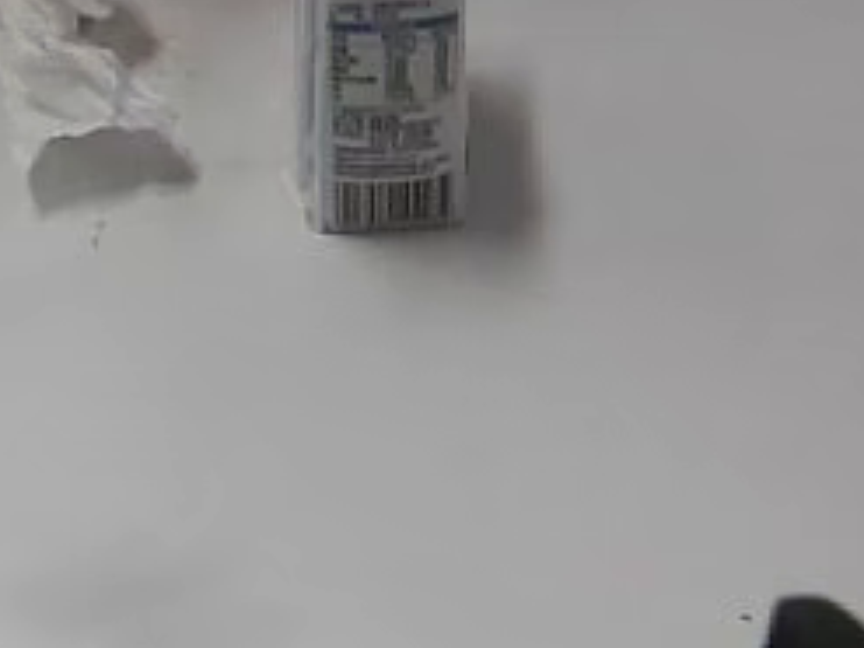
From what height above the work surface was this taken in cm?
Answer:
33.8
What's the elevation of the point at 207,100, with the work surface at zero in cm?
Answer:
0.0
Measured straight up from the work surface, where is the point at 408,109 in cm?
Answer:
4.4
